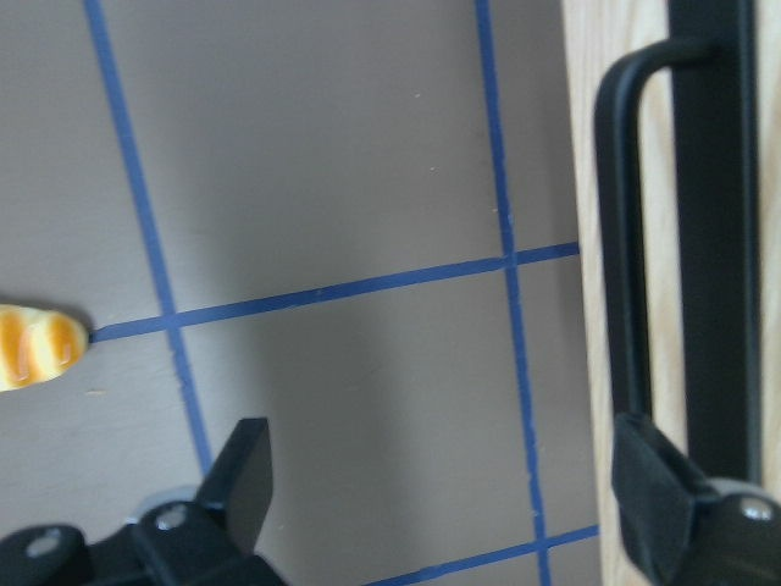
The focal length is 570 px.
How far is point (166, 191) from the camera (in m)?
0.367
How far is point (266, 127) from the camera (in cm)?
37.0
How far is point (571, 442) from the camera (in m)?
0.456
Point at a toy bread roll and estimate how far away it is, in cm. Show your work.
Location: (37, 344)
Endpoints: (44, 309), (44, 381)
Apparent size = 381 − 309 = 72 px
Real size ≈ 4.5 cm
Depth = focal length × real size / apparent size = 570 × 4.5 / 72 = 35.6 cm
